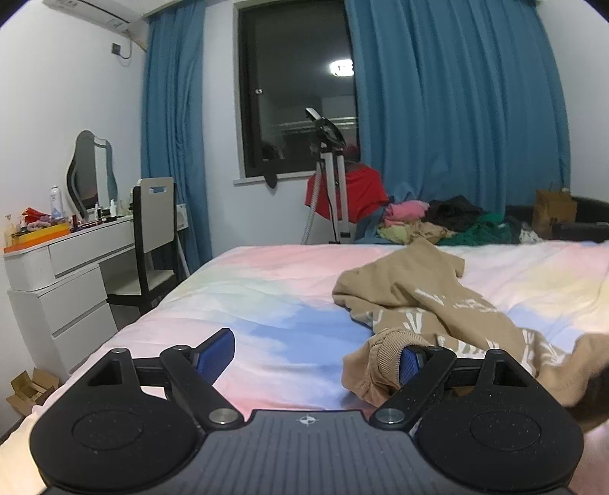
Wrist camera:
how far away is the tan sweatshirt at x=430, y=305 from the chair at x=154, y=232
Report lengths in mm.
The vector from the chair at x=154, y=232 to the tan sweatshirt at x=430, y=305 has a length of 1262 millimetres.

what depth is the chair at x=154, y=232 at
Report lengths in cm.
Along the camera's viewing axis, the chair at x=154, y=232 is 120.3 centimetres out.

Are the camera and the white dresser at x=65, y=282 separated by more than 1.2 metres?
no

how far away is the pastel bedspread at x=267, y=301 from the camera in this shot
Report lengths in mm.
The estimated depth of the pastel bedspread at x=267, y=301 from the camera is 436 millimetres.

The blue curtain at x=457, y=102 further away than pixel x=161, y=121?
no

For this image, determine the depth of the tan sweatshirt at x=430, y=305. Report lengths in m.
In this image, the depth of the tan sweatshirt at x=430, y=305 is roughly 0.321 metres.

